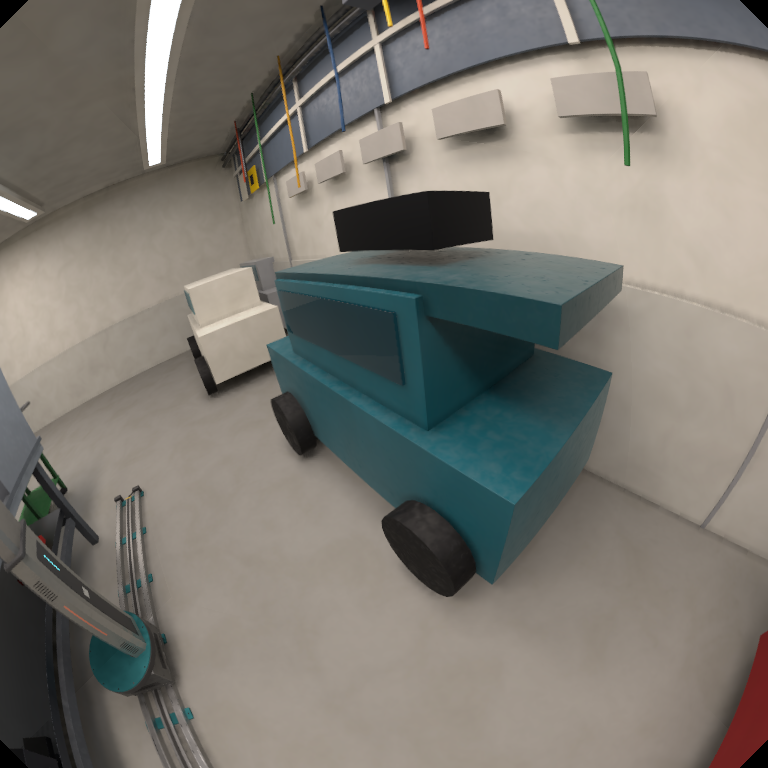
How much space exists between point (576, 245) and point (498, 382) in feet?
2.544

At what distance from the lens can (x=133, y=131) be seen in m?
1.946

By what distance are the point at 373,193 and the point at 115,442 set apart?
361.8 centimetres

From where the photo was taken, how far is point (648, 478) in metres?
1.235

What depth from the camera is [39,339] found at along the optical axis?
2.978m

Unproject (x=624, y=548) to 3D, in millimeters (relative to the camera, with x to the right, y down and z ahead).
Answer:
(1186, 811, 1086)

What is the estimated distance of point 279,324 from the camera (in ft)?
10.577

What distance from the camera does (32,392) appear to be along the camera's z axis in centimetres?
302.8

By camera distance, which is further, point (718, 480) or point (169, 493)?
point (169, 493)

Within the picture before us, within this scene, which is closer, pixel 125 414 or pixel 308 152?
pixel 308 152

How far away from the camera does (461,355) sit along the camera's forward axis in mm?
1042

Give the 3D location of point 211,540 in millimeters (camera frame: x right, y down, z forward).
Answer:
(-1025, 930, 1521)

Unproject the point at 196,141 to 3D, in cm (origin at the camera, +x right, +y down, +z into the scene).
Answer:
(-277.2, -358.5, 309.6)

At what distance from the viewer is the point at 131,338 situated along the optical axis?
417.6 cm

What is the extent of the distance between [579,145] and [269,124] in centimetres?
343.4

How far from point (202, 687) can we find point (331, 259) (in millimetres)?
2315

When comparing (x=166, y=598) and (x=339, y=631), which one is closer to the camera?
(x=339, y=631)

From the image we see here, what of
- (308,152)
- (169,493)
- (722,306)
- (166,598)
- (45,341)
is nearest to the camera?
(722,306)

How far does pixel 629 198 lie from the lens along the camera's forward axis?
0.877 meters

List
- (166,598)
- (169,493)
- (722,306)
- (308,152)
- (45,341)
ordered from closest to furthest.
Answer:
1. (722,306)
2. (166,598)
3. (169,493)
4. (308,152)
5. (45,341)

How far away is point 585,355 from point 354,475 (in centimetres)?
149.6

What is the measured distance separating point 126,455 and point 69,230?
4121 mm

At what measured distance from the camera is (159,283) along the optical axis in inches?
167.35
